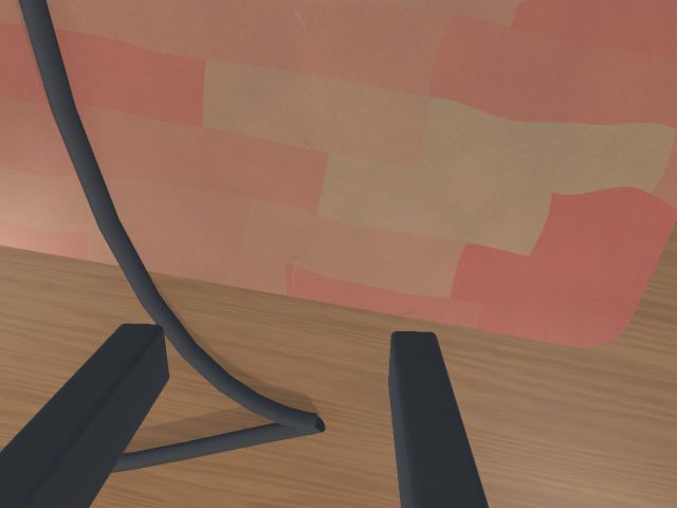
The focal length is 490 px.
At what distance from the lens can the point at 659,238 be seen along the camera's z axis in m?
0.133

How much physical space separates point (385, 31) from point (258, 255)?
2.71 inches

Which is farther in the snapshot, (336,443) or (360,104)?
(336,443)

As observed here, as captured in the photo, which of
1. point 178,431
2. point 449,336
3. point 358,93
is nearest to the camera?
point 358,93

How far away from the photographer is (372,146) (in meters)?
0.129

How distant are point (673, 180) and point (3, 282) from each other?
19.5cm

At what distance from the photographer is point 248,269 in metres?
0.145

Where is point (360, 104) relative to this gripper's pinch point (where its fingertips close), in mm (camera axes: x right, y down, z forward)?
(18, -59, 27)

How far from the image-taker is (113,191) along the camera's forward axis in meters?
0.138

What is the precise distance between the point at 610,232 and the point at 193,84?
11.8cm

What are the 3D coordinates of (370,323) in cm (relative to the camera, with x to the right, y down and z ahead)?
(1.0, 2.1, 14.9)

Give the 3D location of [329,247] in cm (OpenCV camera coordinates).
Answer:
(-0.3, -0.2, 14.0)

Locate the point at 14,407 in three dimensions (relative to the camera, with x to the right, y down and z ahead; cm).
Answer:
(-11.4, 5.4, 17.2)

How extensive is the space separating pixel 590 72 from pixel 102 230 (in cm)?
13.4

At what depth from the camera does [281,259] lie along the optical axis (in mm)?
143

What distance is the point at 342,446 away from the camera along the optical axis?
16.9cm

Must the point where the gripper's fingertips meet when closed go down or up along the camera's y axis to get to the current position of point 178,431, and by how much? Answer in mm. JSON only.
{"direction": "down", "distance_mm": 41}

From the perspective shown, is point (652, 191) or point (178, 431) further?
point (178, 431)

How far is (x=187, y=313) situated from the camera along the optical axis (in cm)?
15.3

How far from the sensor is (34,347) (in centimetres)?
16.2

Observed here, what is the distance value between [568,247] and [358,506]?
0.387 feet

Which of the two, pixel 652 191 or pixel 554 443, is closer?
pixel 652 191

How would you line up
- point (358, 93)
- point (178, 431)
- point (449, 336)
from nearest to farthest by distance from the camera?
point (358, 93) < point (449, 336) < point (178, 431)

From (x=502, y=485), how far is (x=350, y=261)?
99 mm

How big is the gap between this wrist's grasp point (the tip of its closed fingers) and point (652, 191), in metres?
0.106

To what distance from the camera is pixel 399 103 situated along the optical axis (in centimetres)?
12.4
